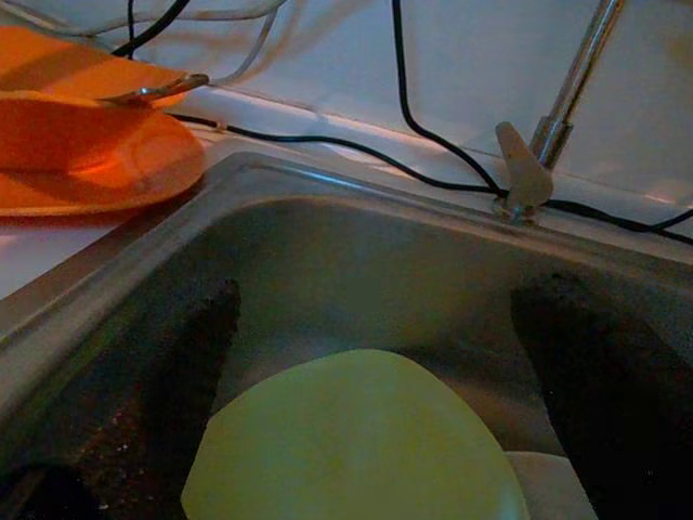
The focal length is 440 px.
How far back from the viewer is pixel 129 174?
0.935 ft

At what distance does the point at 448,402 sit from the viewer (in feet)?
1.178

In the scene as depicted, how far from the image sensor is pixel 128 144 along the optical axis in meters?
0.303

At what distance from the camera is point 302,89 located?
1.392 feet

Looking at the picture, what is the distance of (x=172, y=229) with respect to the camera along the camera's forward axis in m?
0.261

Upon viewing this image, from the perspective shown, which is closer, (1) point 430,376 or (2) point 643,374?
(2) point 643,374

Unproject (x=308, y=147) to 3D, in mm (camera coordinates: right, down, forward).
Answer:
(-39, -116, 436)

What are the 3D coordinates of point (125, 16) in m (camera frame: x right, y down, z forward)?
(-0.206, -0.230, 0.396)

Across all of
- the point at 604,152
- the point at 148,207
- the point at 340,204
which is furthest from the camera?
the point at 604,152

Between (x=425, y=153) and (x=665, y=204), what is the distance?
0.808 ft

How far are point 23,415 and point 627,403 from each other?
17.7 cm

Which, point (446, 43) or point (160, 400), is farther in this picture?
point (446, 43)

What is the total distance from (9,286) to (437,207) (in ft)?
1.010

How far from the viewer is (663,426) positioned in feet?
0.202

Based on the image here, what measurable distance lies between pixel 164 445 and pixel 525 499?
30.5 cm

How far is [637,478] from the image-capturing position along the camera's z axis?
0.067 meters

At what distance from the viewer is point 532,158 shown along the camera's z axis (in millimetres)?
347
